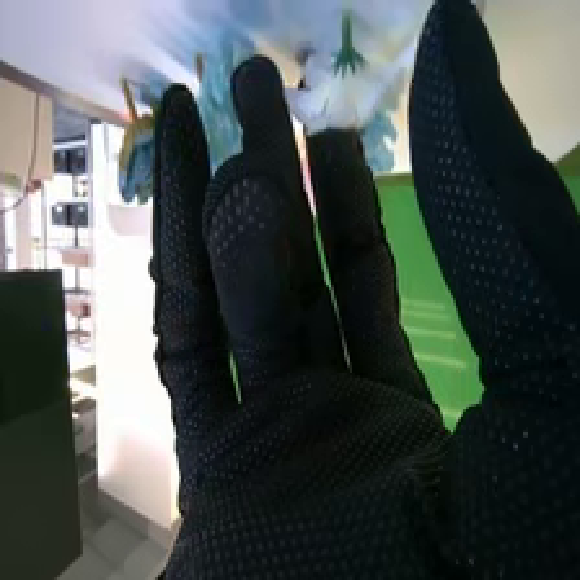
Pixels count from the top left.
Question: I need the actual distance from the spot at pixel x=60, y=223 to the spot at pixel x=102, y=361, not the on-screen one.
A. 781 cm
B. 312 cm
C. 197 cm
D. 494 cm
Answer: C

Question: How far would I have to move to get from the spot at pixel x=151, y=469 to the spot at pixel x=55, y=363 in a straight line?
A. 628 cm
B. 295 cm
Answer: B

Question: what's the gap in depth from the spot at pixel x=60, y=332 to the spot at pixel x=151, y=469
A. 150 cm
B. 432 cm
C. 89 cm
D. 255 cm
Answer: D

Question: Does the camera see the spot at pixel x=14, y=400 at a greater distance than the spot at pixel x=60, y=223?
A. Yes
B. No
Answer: B

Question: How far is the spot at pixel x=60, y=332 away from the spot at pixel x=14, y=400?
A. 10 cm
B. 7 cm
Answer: A

